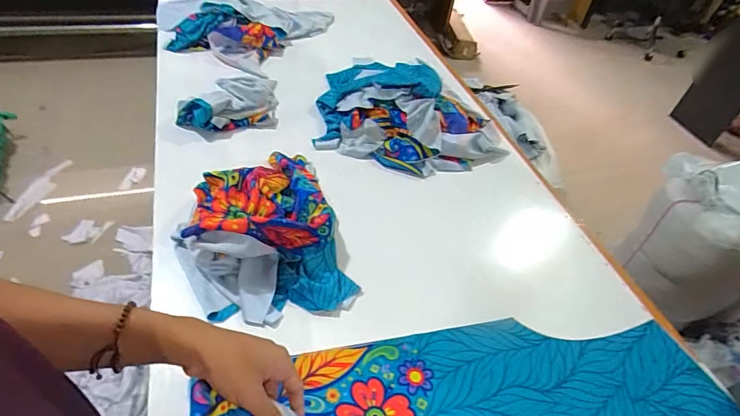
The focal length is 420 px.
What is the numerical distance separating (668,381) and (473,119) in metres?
0.614

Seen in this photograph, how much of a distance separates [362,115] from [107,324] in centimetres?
65.7

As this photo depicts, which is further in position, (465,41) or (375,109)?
(465,41)

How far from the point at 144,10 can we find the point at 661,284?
2737 millimetres

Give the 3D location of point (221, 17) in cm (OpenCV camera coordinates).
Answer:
(-40.6, -52.3, 115.7)

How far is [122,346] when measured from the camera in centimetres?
37.3

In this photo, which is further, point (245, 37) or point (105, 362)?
point (245, 37)

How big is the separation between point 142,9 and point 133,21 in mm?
82

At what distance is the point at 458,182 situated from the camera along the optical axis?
0.884 meters

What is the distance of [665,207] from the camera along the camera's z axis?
3.636 feet

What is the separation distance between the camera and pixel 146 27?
2299mm

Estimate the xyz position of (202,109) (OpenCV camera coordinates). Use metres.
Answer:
(-0.353, -0.207, 0.889)

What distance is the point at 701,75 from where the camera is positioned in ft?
7.494

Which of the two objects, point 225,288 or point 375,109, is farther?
point 375,109

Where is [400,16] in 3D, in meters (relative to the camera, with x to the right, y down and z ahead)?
(0.105, -0.646, 1.425)

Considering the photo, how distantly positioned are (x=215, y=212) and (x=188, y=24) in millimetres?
724

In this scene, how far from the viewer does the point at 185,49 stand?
3.740 feet

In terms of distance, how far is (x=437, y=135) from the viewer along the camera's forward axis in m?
0.881

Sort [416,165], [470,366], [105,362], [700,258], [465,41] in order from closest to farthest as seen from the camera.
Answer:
[105,362] → [470,366] → [416,165] → [700,258] → [465,41]

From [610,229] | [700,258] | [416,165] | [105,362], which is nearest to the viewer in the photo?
[105,362]

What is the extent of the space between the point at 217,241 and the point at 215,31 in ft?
2.478

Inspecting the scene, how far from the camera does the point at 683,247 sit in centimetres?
109.1

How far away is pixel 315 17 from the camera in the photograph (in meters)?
1.306
